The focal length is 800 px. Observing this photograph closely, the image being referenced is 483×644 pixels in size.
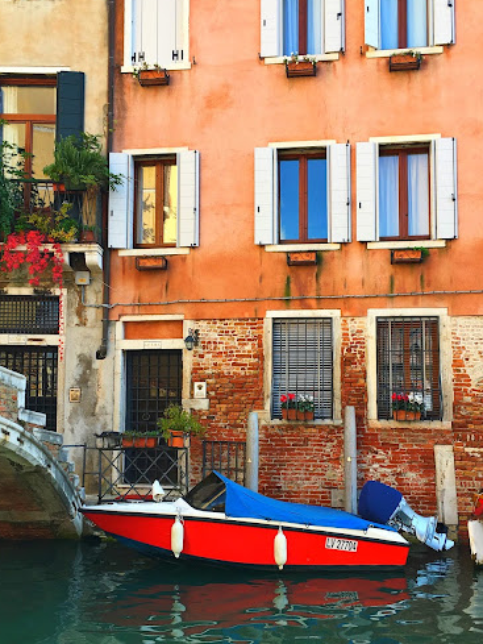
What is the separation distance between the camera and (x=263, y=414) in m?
10.3

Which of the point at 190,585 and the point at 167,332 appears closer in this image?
the point at 190,585

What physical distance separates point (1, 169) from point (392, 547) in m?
6.89

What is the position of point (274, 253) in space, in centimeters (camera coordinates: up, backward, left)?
(90, -1062, -43)

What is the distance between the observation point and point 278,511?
8339 millimetres

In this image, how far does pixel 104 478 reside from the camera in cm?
1022

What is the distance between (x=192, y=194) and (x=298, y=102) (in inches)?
73.5

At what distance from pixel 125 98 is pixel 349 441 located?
5.56m

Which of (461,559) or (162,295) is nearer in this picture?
(461,559)

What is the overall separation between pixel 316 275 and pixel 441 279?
160 centimetres

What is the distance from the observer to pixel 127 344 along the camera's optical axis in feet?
35.1

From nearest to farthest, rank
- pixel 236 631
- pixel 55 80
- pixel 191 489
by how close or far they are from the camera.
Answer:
pixel 236 631 → pixel 191 489 → pixel 55 80

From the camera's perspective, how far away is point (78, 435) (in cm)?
1051

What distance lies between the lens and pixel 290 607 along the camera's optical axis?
23.6 ft

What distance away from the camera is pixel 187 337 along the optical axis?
34.5ft

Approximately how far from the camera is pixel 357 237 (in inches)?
411

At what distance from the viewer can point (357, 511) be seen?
30.4 ft

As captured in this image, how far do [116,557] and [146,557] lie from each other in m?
0.57

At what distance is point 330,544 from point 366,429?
208cm

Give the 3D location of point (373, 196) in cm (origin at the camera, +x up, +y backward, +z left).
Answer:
(162, -1043, -170)

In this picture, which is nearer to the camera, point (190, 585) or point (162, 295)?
point (190, 585)

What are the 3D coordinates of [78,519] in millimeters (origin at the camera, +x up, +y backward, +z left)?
(-2497, -10111, 2064)

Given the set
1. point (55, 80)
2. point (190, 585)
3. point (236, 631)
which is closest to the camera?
point (236, 631)
